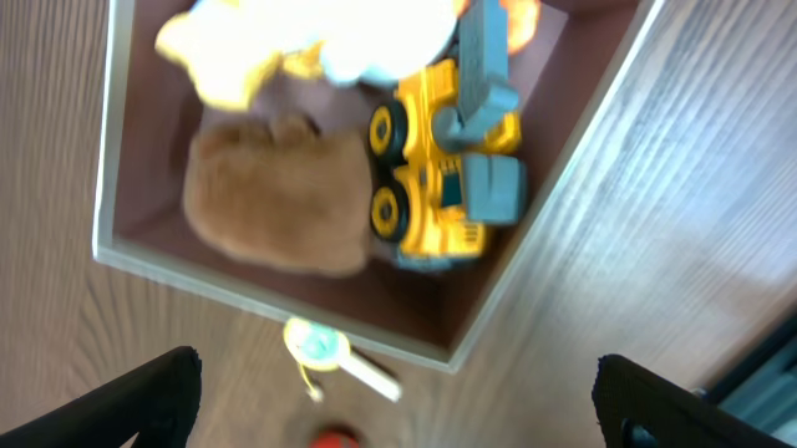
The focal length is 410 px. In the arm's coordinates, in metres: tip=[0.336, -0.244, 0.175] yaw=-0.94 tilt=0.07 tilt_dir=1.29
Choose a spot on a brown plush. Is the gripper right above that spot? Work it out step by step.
Brown plush: at (278, 178)
Going straight down, the gripper lands at: (409, 214)
Offset right in the image ~ -0.062 m
Offset up in the image ~ 0.014 m
Image right, in the arm's axes = (cos(yaw), sin(yaw)) = (cos(-0.94), sin(-0.94)) = (0.590, -0.808)
Image up, in the arm's axes = (-sin(yaw), cos(yaw)) = (0.808, 0.590)
Move = offset right * image right + offset up * image up = -0.062 * (0.590, -0.808) + 0.014 * (0.808, 0.590) = (-0.025, 0.058) m
Goal = tip + move = (0.336, -0.244) + (-0.025, 0.058) = (0.311, -0.186) m
Distance to move = sqrt((-0.025)**2 + 0.058**2) = 0.063 m
Lined up (within 0.02 m)? 0.063 >= 0.02, so no
